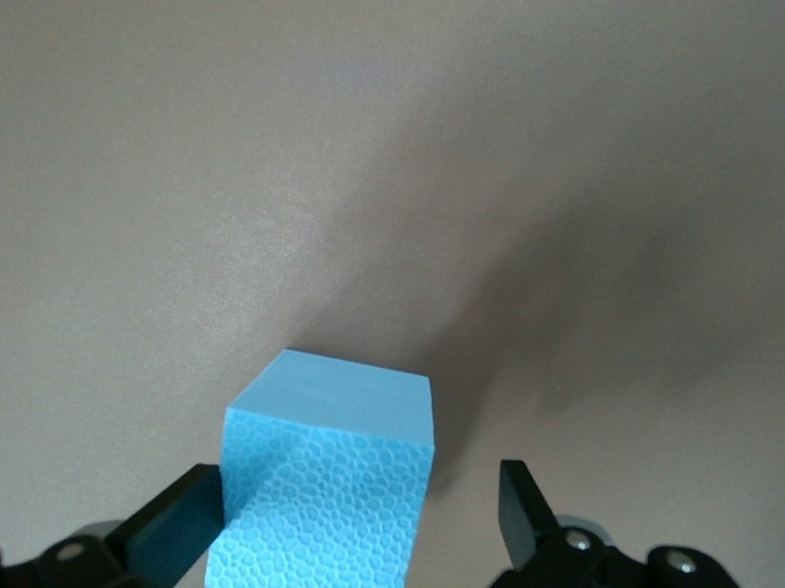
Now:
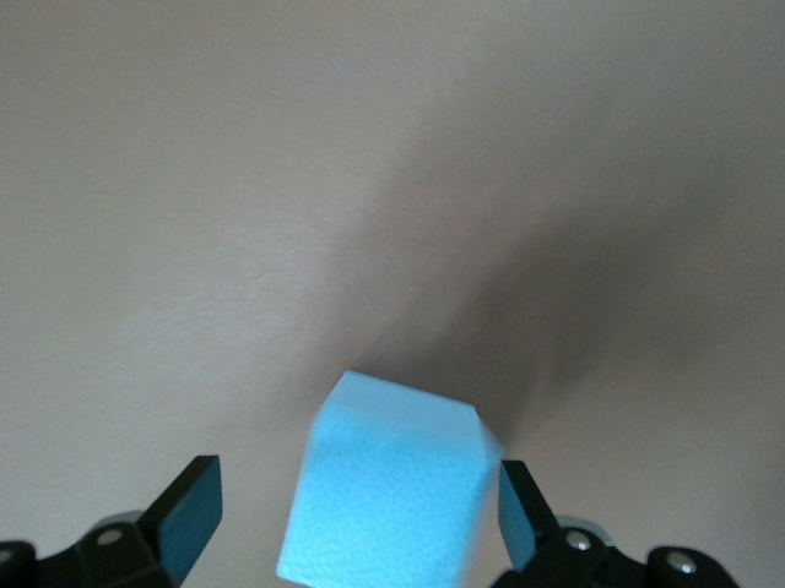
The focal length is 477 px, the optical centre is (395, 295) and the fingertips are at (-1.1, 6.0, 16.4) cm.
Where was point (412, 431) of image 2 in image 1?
[347, 410]
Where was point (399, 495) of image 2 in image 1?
[335, 485]
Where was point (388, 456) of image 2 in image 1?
[317, 441]
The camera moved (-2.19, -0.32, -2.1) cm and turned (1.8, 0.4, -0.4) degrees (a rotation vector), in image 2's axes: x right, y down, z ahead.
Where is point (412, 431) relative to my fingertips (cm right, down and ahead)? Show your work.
Match in image 1: (347, 410)
Lens distortion: small
Without the rotation = (347, 410) rotated by (-1.8, -0.4, 0.4) degrees = (342, 426)
Shift in x = 342 - 412 = -70 px
Pixels from centre = 342 - 395 = -53 px
Depth = (focal length × move right - pixels from centre × move ahead) / shift = (477 × (-2.19) - (-53) × (-2.1)) / (-70) = (-1044.63 - 111.3) / (-70) = -1155.93 / (-70) = 16.5 cm
Right of the camera = (x - centre x) × depth / focal length = (412 - 395) × 16.5 / 477 = 0.6 cm
Down from the camera = (y - centre y) × depth / focal length = (431 - 295) × 16.5 / 477 = 4.7 cm
Offset = (right, down, depth) - fingertips = (0.6, 4.7, 16.5) - (-1.1, 6.0, 16.4) = (1.7, -1.3, 0.1) cm
Between the fingers? maybe
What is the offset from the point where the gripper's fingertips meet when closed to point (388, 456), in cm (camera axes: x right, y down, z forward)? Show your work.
Match in image 1: (317, 441)
Lens distortion: small
Without the rotation = (317, 441) rotated by (-1.8, -0.4, 0.4) degrees = (312, 457)
Shift in x = 312 - 388 = -76 px
Pixels from centre = 312 - 395 = -83 px
Depth = (focal length × move right - pixels from centre × move ahead) / shift = (477 × (-2.19) - (-83) × (-2.1)) / (-76) = (-1044.63 - 174.3) / (-76) = -1218.93 / (-76) = 16.0 cm
Right of the camera = (x - centre x) × depth / focal length = (388 - 395) × 16.0 / 477 = -0.2 cm
Down from the camera = (y - centre y) × depth / focal length = (456 - 295) × 16.0 / 477 = 5.4 cm
Offset = (right, down, depth) - fingertips = (-0.2, 5.4, 16.0) - (-1.1, 6.0, 16.4) = (0.9, -0.6, -0.4) cm
Between the fingers? yes
